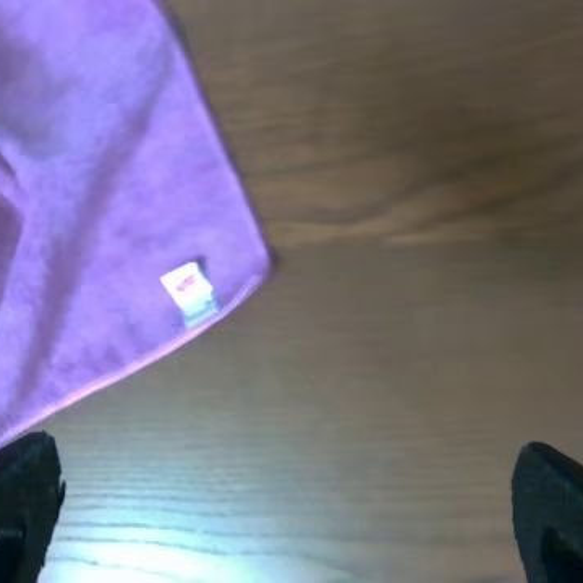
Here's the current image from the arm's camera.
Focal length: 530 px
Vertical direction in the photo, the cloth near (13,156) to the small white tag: down.
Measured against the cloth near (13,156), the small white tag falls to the right in the image.
